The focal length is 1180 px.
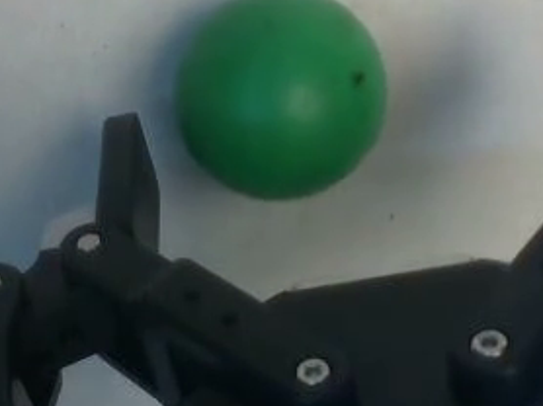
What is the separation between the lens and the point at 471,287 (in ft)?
0.513

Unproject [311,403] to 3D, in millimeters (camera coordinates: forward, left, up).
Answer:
(132, -4, -22)

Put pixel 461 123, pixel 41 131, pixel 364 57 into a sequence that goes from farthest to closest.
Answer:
pixel 461 123
pixel 41 131
pixel 364 57

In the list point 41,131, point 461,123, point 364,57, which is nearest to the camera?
point 364,57

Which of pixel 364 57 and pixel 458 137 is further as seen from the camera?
pixel 458 137

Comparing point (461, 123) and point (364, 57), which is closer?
point (364, 57)

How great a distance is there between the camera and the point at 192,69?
0.238 m

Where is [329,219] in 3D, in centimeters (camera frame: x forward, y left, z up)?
(29.3, -1.4, -0.4)

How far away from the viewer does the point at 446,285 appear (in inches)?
6.18

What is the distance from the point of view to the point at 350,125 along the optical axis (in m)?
0.238

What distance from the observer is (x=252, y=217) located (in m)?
0.288

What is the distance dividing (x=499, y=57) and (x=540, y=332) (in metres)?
0.151

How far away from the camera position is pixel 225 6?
0.244 metres

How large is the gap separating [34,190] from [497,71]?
11.0 cm

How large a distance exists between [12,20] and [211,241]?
74 millimetres

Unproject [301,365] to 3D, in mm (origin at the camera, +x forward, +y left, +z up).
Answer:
(137, -4, -19)

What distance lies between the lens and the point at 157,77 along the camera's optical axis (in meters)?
0.262

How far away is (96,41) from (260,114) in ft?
0.151

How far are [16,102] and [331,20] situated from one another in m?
0.072

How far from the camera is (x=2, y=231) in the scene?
27.5cm

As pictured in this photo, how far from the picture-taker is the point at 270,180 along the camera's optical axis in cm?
24.1

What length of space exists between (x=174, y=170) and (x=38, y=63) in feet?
0.136
